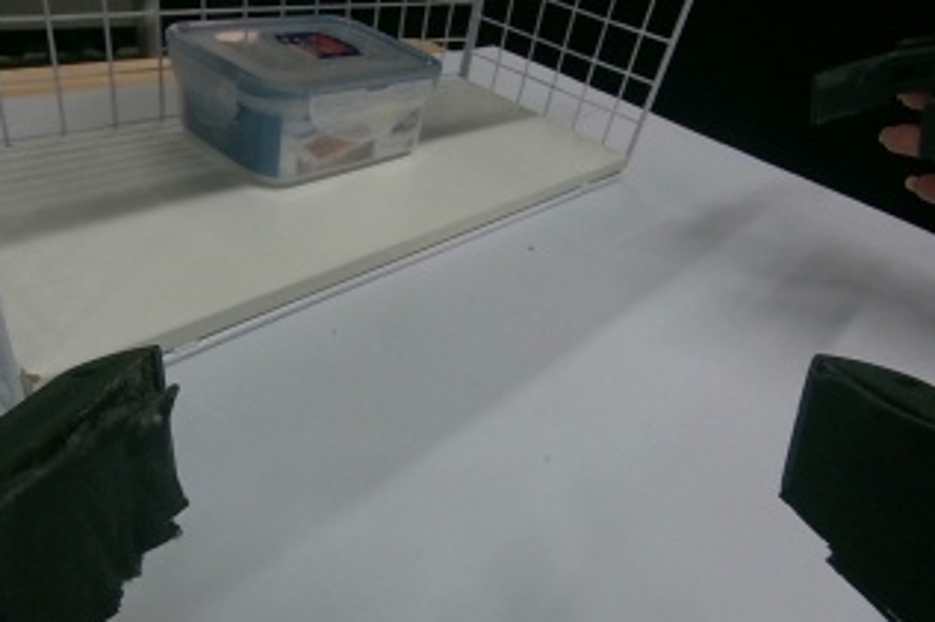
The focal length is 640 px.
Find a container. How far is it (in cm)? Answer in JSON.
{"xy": [308, 89], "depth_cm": 28.2}
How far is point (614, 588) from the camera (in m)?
0.193
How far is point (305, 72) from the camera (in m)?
0.296
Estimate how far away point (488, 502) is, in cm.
20.8
